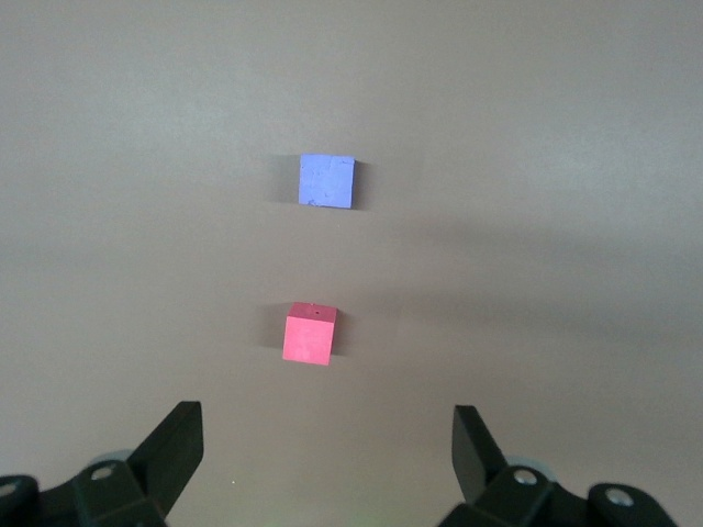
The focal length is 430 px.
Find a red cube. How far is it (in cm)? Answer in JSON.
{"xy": [309, 335], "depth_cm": 54.0}
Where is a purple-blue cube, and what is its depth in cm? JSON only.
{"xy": [327, 181], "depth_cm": 49.7}
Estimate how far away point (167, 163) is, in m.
0.551
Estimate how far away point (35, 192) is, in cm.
55.9
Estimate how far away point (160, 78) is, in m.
0.528
